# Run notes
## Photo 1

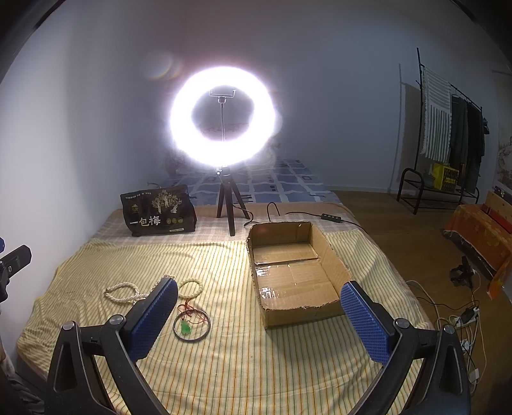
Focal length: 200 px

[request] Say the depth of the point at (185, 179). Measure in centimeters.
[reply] around 117.6 centimeters
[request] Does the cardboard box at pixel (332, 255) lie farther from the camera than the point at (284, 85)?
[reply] no
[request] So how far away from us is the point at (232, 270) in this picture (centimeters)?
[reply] around 44.1 centimeters
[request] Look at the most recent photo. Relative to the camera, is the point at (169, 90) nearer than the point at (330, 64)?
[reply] yes
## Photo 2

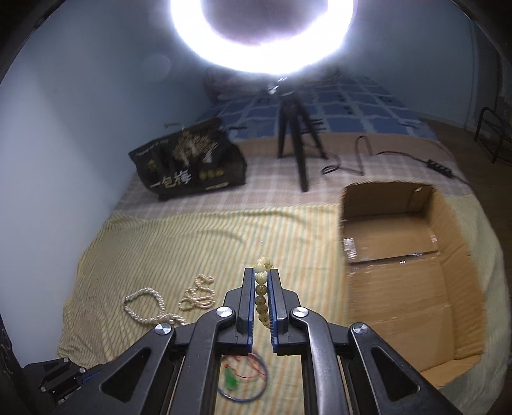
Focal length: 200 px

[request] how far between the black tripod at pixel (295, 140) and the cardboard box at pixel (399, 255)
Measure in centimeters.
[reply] around 24.9 centimeters
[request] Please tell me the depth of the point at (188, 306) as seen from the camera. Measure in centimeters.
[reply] around 25.7 centimeters
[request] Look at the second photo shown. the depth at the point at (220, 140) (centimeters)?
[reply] around 33.4 centimeters
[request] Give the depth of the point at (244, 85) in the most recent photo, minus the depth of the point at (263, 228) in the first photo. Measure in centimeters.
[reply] 38.2 centimeters
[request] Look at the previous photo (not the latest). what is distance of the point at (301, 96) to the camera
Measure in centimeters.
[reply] around 149.0 centimeters
